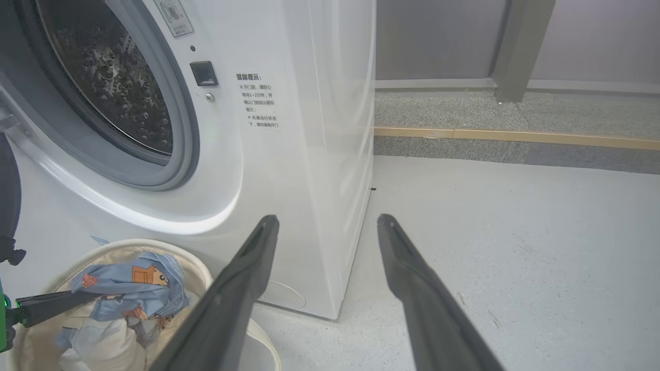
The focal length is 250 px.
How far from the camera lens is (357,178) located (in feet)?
1.668

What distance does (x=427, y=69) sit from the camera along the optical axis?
3.470 ft

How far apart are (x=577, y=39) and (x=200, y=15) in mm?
1198

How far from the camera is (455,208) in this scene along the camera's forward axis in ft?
2.302

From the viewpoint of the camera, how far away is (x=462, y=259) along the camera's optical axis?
0.578 m

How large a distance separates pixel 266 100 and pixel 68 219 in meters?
0.611

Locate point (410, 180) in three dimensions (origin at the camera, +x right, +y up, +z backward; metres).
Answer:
(0.263, 0.012, -0.815)

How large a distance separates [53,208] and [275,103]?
60.5 cm

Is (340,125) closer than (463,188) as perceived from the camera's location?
Yes

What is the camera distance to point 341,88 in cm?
32.1

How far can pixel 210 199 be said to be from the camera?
1.188 feet

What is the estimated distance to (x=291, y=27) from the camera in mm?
185

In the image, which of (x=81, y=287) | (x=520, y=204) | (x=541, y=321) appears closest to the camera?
(x=81, y=287)

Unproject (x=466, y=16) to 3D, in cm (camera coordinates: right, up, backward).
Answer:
(51.7, 62.7, -92.4)

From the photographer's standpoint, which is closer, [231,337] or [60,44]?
[231,337]

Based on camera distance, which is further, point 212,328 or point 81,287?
point 81,287

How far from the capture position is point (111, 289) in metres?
0.332

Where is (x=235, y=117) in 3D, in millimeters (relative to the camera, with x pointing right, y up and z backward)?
(-92, 67, -255)

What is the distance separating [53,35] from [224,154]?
339 mm

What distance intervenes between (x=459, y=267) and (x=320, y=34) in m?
0.552

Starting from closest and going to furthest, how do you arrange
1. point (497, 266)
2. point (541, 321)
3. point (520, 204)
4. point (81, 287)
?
1. point (81, 287)
2. point (541, 321)
3. point (497, 266)
4. point (520, 204)

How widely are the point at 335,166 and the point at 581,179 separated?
858mm

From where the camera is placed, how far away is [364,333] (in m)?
0.477
